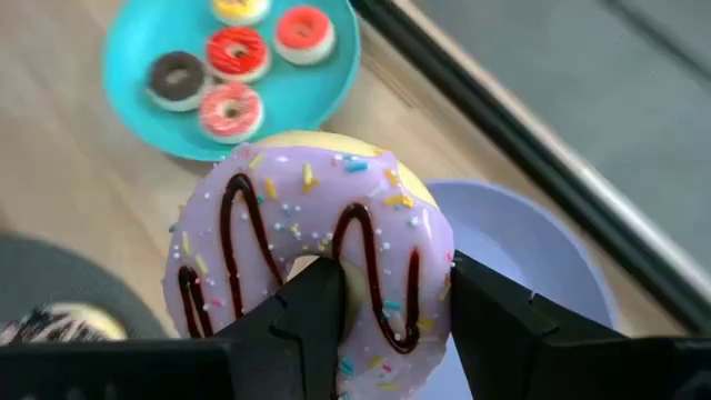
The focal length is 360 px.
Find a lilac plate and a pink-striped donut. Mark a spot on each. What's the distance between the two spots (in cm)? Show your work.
Lilac plate: at (509, 233), depth ≈ 25.7 cm
Pink-striped donut: at (230, 107), depth ≈ 27.7 cm
Gap in the image plane ≈ 22.9 cm
Depth gap = 27.7 - 25.7 = 2.0 cm
Straight-line distance = √(gap in the image plane² + depth gap²) = √(22.9² + 2.0²) = 23.0 cm
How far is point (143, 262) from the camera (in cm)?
26.2
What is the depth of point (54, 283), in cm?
25.5
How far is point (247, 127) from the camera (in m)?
0.272
